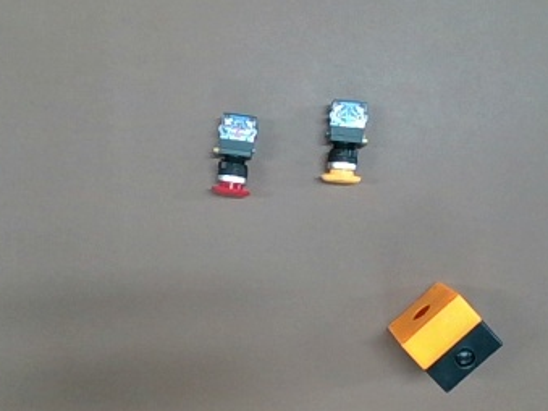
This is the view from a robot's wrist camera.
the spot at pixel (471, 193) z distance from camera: 64.2cm
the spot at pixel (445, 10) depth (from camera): 63.2cm
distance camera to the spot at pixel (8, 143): 63.8cm
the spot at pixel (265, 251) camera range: 64.5cm
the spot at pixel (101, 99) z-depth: 63.6cm
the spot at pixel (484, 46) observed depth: 63.4cm
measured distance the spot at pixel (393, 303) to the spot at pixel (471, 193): 13.7cm
